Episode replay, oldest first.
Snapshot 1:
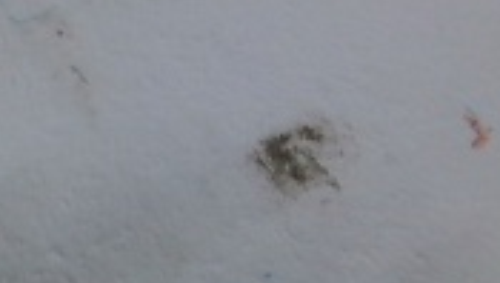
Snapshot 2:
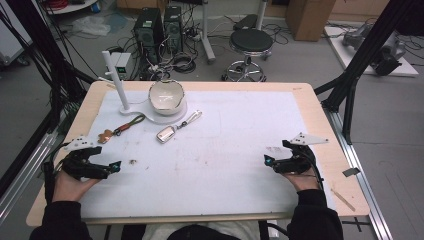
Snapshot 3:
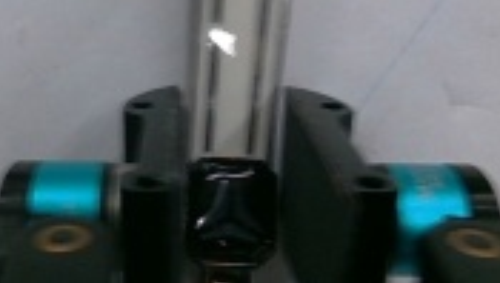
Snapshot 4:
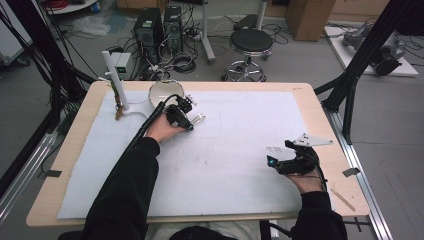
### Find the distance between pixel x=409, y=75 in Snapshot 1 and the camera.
around 18.9 cm

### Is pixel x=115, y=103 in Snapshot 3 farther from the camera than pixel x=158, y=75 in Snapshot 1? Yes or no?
no

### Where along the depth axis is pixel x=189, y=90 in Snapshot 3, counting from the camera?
around 9.4 cm

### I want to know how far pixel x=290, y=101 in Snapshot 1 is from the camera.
around 17.5 cm

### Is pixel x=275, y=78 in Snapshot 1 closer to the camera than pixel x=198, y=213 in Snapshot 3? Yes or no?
no

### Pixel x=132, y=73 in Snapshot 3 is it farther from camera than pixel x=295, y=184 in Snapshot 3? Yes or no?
yes

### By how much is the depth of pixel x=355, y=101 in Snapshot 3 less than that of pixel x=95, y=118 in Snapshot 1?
4.4 cm

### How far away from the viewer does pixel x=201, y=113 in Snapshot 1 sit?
around 16.7 cm

